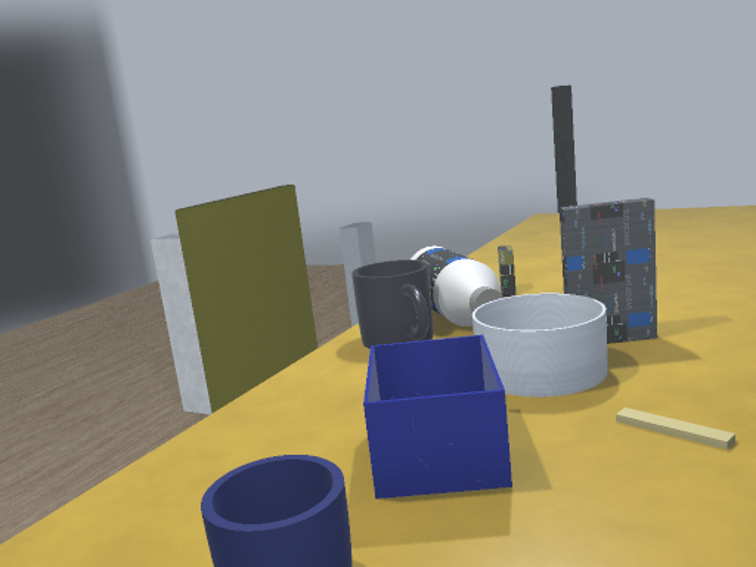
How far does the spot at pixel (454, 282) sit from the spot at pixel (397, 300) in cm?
About 7 cm
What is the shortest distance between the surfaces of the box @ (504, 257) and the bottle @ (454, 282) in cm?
About 4 cm
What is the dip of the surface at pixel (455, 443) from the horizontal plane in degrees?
About 90°
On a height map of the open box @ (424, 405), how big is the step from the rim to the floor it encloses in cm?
About 6 cm
